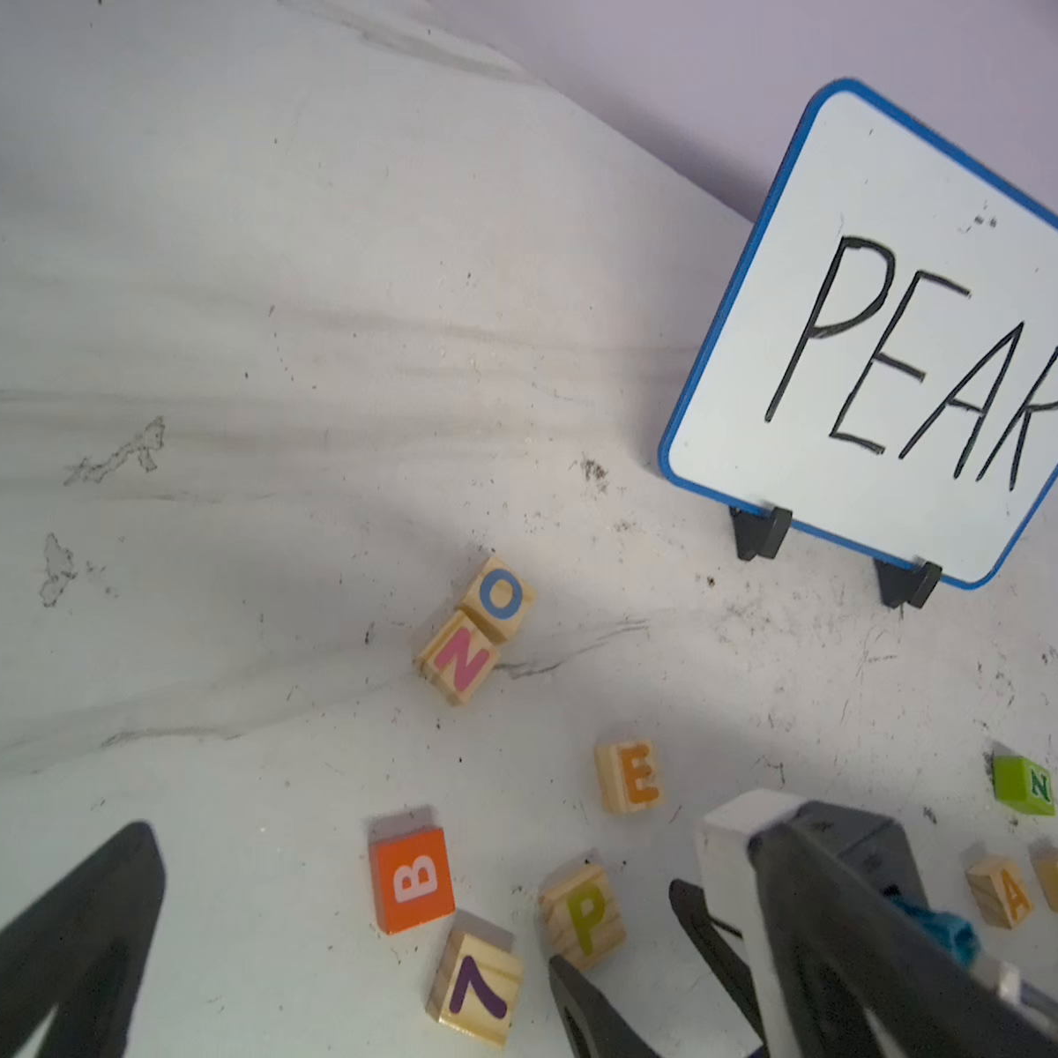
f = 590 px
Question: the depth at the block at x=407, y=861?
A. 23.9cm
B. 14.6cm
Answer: A.

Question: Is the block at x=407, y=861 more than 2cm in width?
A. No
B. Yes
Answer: B.

